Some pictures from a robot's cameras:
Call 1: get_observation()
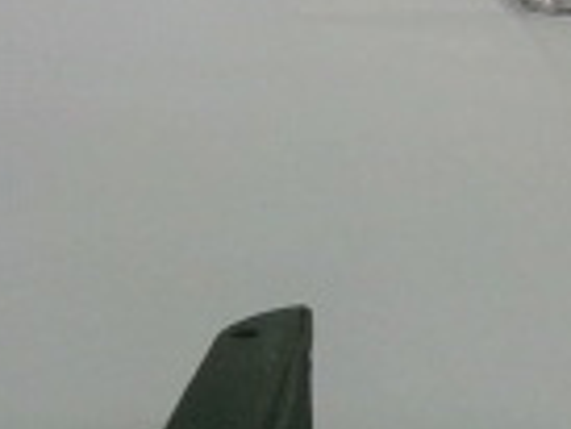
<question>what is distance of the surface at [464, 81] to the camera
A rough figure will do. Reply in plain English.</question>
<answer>The surface at [464, 81] has a depth from the camera of 12 inches.</answer>
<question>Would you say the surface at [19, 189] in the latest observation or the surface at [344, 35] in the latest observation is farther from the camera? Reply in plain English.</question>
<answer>Between the surface at [19, 189] in the latest observation and the surface at [344, 35] in the latest observation, the greater distance from the camera belongs to the surface at [344, 35] in the latest observation.</answer>
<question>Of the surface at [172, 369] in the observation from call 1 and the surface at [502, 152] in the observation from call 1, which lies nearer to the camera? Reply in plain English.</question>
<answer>Of the surface at [172, 369] in the observation from call 1 and the surface at [502, 152] in the observation from call 1, nearest the camera position is the surface at [172, 369] in the observation from call 1.</answer>
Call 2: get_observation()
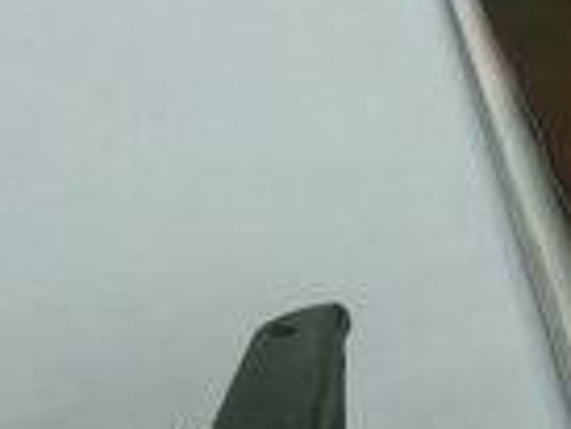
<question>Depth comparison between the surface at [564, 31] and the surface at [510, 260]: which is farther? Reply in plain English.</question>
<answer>Comparing how far the surface at [564, 31] and the surface at [510, 260] are from the camera, the farther is the surface at [564, 31].</answer>
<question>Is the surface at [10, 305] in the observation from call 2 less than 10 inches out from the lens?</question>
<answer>yes</answer>
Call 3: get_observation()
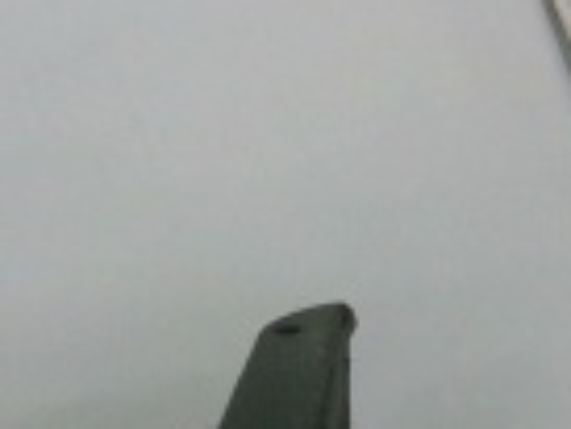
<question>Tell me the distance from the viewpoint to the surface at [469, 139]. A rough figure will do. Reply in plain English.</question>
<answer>Along the camera's viewing axis, the surface at [469, 139] is 8 inches out.</answer>
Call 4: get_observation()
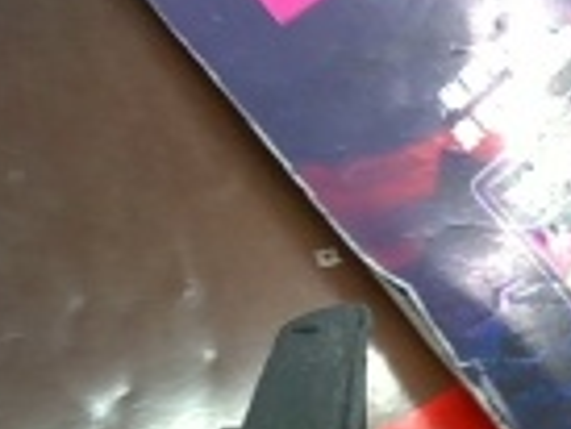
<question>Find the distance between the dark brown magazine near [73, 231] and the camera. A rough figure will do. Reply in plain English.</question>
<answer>The depth of the dark brown magazine near [73, 231] is 6 inches.</answer>
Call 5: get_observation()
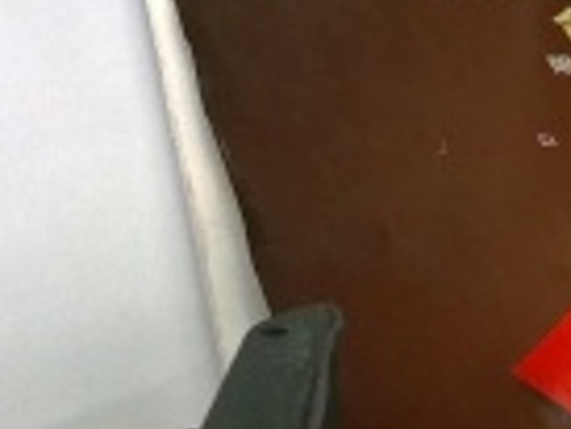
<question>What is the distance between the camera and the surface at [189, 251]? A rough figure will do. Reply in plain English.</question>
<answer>Seen from the camera, the surface at [189, 251] lies at a depth of 6 inches.</answer>
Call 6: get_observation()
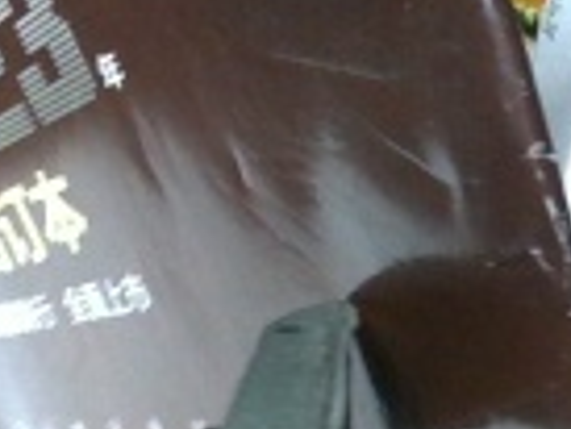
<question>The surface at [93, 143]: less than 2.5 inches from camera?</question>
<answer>no</answer>
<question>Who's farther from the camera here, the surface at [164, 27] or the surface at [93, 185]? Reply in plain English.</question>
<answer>Given the surface at [164, 27] and the surface at [93, 185], the farther one from the lens is the surface at [93, 185].</answer>
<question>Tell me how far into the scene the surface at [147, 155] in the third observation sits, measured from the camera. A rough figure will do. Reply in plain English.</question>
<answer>The camera sees the surface at [147, 155] in the third observation at a depth of 7 inches.</answer>
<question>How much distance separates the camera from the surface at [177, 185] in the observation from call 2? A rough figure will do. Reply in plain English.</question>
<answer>The surface at [177, 185] in the observation from call 2 has a depth from the camera of 8 inches.</answer>
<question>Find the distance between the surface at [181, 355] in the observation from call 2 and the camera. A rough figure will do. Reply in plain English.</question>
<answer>The z-distance from the camera to the surface at [181, 355] in the observation from call 2 is 6 inches.</answer>
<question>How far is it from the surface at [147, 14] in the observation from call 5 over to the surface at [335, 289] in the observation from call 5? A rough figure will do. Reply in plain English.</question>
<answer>Measured in 3D, the distance from the surface at [147, 14] in the observation from call 5 to the surface at [335, 289] in the observation from call 5 is 3 inches.</answer>
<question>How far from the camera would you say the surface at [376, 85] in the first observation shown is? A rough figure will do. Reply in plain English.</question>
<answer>The distance between the camera and the surface at [376, 85] in the first observation shown comes out to 12 inches.</answer>
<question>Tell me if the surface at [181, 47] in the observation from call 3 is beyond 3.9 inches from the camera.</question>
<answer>yes</answer>
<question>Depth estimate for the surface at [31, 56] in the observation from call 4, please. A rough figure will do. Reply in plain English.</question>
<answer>The distance from the camera to the surface at [31, 56] in the observation from call 4 is 7 inches.</answer>
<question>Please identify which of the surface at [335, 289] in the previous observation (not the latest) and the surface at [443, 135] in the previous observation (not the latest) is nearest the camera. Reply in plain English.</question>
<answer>Between the surface at [335, 289] in the previous observation (not the latest) and the surface at [443, 135] in the previous observation (not the latest), the lens is nearest to the surface at [335, 289] in the previous observation (not the latest).</answer>
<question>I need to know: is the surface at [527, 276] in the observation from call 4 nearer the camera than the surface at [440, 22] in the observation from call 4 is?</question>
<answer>yes</answer>
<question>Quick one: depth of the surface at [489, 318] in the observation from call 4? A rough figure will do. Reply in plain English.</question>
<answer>The distance between the lens and the surface at [489, 318] in the observation from call 4 is 5 inches.</answer>
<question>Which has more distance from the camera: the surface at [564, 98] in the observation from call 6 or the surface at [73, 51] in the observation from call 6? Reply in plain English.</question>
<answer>Out of the surface at [73, 51] in the observation from call 6 and the surface at [564, 98] in the observation from call 6, the one further from the camera is the surface at [564, 98] in the observation from call 6.</answer>
